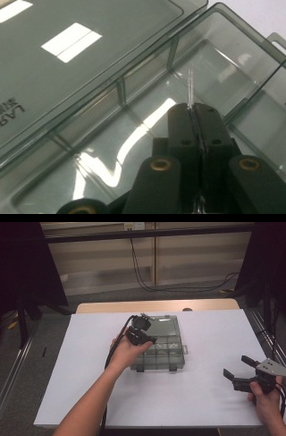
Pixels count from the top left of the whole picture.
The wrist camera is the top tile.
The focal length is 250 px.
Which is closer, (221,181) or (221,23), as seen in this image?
(221,181)

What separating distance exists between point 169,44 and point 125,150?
3.13 inches

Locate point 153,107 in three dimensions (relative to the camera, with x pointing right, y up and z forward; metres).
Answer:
(0.008, 0.000, 0.190)

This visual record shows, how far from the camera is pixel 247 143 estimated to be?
0.183m

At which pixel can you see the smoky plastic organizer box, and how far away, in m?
(269, 114), 0.192 m

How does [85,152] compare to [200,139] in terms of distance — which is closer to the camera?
[200,139]

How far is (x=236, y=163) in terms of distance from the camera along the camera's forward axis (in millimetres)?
69

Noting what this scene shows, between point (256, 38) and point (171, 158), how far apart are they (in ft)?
0.459

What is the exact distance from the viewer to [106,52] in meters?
0.206

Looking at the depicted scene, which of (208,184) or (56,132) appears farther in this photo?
(56,132)

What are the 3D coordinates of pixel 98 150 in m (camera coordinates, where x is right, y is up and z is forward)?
(-0.030, -0.030, 0.177)

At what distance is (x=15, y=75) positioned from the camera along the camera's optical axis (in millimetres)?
195

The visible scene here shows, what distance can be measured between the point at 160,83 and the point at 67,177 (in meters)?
0.094

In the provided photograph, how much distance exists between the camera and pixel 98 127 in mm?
181

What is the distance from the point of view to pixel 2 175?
141 mm

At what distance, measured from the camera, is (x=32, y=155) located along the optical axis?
0.155 metres

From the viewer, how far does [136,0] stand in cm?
22.6

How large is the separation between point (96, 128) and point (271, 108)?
0.451 feet
